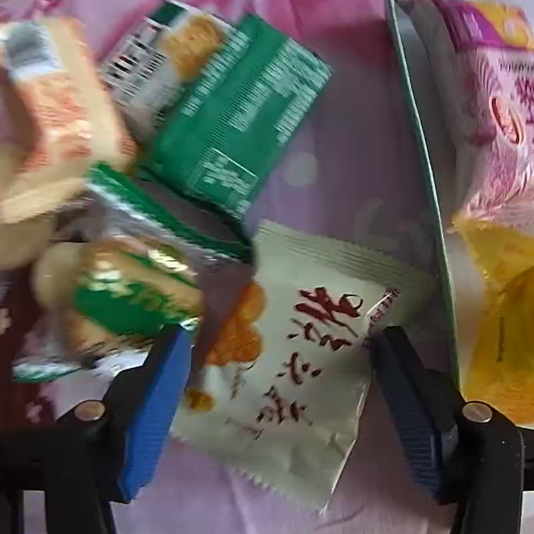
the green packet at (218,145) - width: 3.9 centimetres
